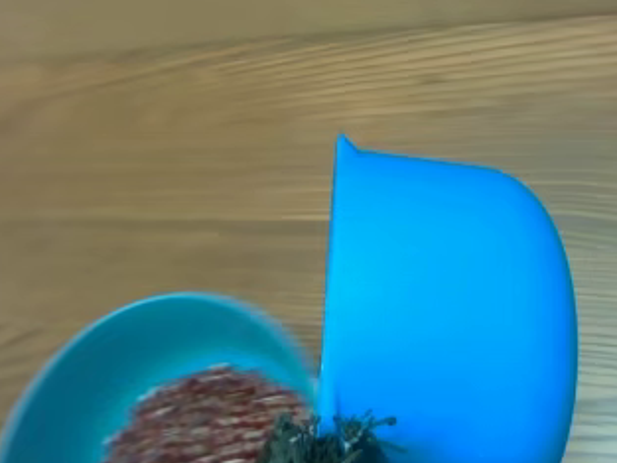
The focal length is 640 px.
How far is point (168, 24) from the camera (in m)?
0.52
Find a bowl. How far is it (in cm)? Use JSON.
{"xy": [180, 333], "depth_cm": 32.2}
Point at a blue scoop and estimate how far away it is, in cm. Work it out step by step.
Location: (452, 316)
Opposite edges: (324, 333), (574, 350)
Size in the image = √((574 − 324)² + (350 − 333)²) = 251 px
Physical size ≈ 4.3 cm
Depth = focal length × physical size / size in the image = 640 × 4.3 / 251 = 11.0 cm
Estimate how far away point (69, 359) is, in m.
0.31
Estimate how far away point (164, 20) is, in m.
0.52
